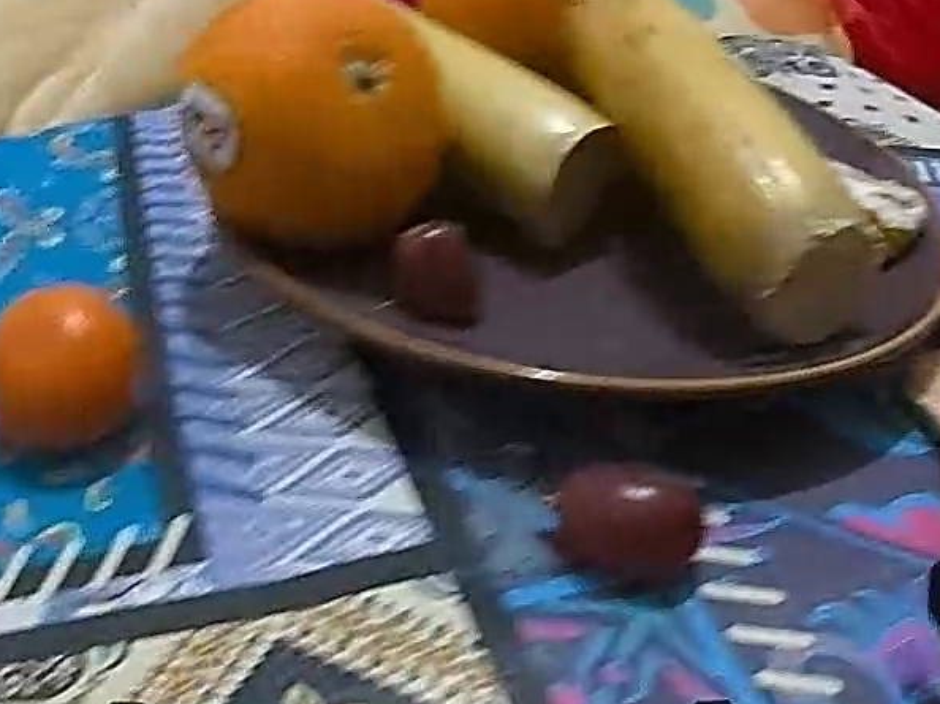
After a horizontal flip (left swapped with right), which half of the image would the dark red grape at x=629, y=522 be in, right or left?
Left
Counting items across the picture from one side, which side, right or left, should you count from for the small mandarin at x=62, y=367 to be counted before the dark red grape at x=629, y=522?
Left
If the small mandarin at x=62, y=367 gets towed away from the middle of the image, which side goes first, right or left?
Left
